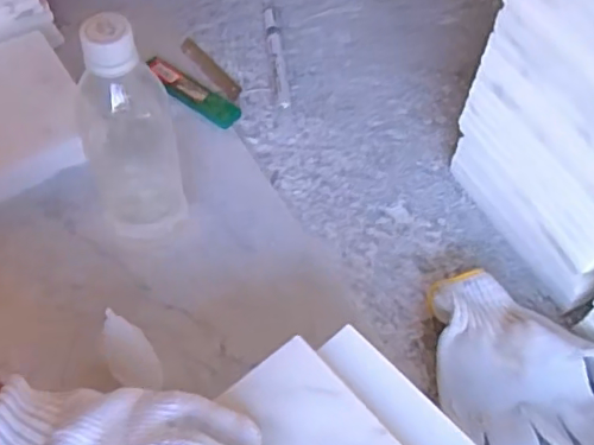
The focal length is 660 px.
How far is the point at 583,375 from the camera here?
0.473m

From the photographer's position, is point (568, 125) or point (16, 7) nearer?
point (568, 125)

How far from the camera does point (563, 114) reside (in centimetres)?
44.3

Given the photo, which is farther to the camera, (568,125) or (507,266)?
(507,266)

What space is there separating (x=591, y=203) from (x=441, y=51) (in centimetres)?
29.2

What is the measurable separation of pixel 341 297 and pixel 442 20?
0.363m

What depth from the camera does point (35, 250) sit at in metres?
0.512

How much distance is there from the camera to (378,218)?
0.565 metres

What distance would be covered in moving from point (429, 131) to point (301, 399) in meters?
0.327

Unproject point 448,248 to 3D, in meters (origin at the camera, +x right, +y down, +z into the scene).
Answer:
(0.122, 0.021, 0.553)

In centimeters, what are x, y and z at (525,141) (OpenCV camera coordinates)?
(16.7, -6.0, 49.8)

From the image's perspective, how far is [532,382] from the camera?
46.9cm

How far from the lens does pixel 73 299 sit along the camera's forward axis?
1.629 ft

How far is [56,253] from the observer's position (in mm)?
512

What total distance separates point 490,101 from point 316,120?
171 mm

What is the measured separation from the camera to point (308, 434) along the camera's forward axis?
37.3cm

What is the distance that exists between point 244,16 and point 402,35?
17.0 cm

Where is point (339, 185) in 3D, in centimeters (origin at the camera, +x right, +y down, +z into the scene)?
(3.6, -3.3, 58.1)

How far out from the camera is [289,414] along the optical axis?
378mm

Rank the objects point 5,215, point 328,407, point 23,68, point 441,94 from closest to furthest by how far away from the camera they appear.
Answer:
point 328,407 < point 5,215 < point 23,68 < point 441,94

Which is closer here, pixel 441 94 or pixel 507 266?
pixel 507 266

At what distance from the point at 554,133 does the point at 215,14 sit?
1.292 feet

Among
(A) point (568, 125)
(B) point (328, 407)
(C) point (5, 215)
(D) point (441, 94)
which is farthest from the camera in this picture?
(D) point (441, 94)
